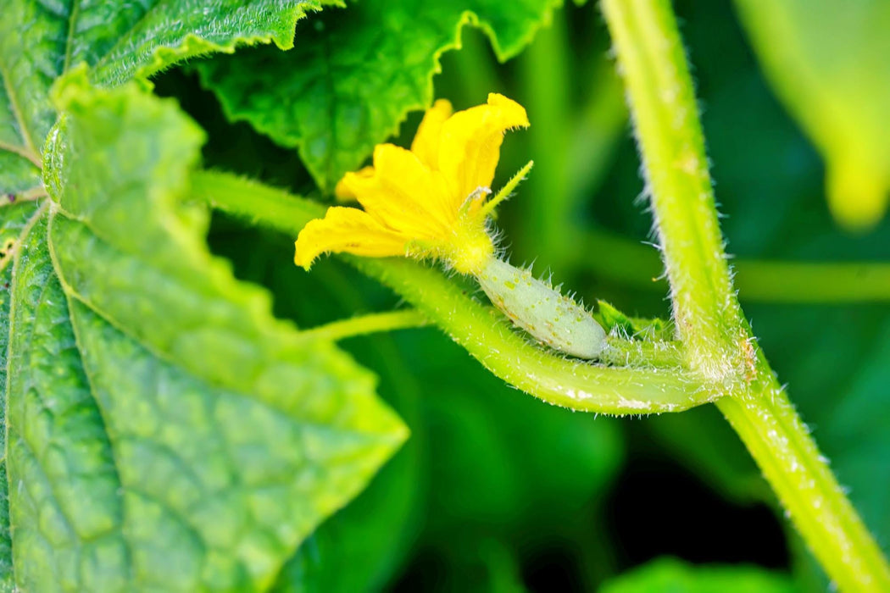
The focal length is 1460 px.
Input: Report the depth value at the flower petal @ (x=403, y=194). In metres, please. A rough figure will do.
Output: Looks like 0.26 metres.
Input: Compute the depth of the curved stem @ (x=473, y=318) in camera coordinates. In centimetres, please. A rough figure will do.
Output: Maybe 28 centimetres.
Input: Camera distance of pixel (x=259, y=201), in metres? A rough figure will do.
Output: Somewhere near 0.28 metres.
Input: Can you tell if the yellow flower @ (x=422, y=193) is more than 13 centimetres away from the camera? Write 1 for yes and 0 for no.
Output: 1
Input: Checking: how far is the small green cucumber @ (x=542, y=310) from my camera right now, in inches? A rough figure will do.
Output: Roughly 10 inches.
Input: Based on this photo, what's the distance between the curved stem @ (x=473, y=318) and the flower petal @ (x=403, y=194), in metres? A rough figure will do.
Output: 0.03 metres
